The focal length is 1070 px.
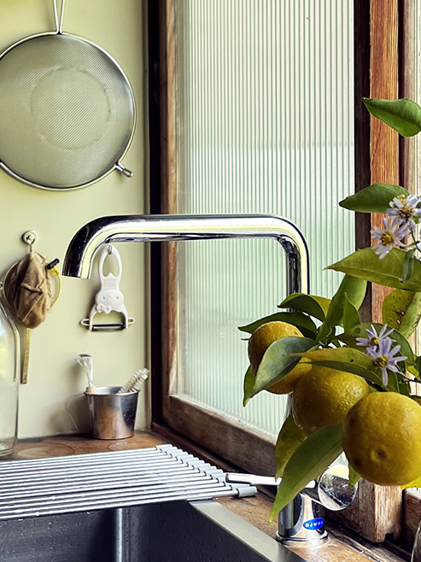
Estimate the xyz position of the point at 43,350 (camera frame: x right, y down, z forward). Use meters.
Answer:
(-0.30, 0.12, 1.99)

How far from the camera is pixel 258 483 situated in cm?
146

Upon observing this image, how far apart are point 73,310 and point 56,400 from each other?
16cm

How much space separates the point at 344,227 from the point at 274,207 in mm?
234

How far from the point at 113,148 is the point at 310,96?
0.62 m

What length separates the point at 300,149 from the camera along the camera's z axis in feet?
4.92

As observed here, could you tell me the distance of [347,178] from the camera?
4.45ft

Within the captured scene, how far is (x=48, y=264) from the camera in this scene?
6.37 feet

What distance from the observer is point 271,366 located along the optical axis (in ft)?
2.44

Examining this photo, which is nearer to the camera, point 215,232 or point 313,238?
point 215,232

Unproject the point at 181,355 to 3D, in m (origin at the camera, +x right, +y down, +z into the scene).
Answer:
(-0.05, 0.14, 2.00)

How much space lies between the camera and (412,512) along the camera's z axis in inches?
47.7

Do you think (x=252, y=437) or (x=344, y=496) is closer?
(x=344, y=496)

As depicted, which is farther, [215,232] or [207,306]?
[207,306]

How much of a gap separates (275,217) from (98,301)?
795 millimetres

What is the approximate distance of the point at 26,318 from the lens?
190 cm

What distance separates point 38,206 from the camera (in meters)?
1.96

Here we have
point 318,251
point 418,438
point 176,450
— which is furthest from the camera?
point 176,450

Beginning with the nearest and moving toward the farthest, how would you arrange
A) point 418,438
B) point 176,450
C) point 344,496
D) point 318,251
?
point 418,438 → point 344,496 → point 318,251 → point 176,450

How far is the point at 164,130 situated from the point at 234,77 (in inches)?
11.5

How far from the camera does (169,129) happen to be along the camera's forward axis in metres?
1.98

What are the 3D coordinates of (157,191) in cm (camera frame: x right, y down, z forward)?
(-10, -17, 202)

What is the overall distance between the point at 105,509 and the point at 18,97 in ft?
2.72
